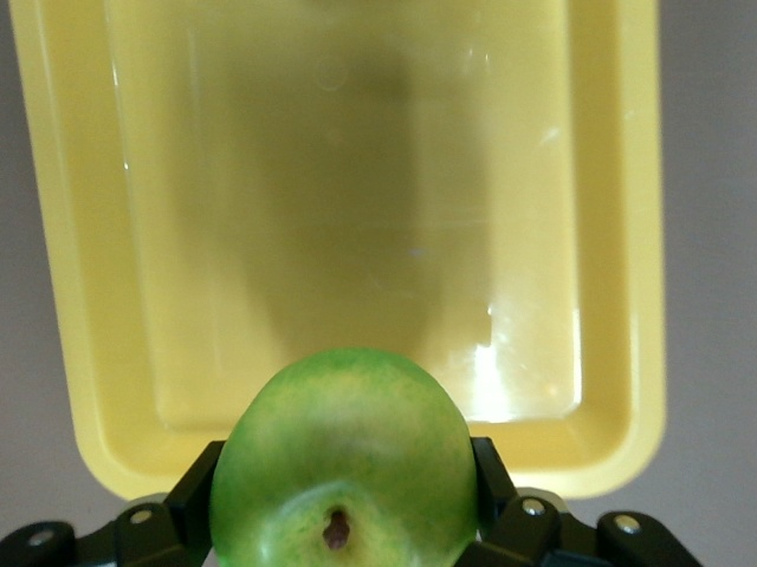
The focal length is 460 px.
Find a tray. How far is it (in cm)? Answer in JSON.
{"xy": [279, 182], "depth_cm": 22.1}
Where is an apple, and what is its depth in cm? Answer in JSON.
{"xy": [345, 467], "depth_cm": 11.3}
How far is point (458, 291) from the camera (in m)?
0.217
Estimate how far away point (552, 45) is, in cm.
20.3
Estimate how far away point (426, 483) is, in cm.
11.4
